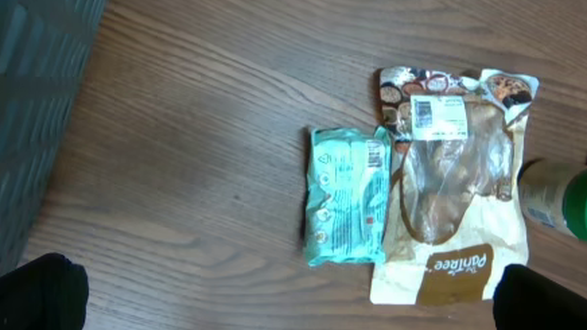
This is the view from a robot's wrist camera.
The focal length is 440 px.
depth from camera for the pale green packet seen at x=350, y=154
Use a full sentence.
The range from the camera to the pale green packet seen at x=350, y=154 is 38.2 cm.
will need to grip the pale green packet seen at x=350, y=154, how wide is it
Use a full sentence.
Width-wise, the pale green packet seen at x=350, y=154 comes in at 6.9 cm.
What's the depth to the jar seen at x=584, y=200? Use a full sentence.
Seen from the camera, the jar seen at x=584, y=200 lies at a depth of 36.4 cm.
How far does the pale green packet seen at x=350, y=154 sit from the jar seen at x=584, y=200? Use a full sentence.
A string stretched from the jar seen at x=584, y=200 to the pale green packet seen at x=350, y=154 would measure 20.0 cm.
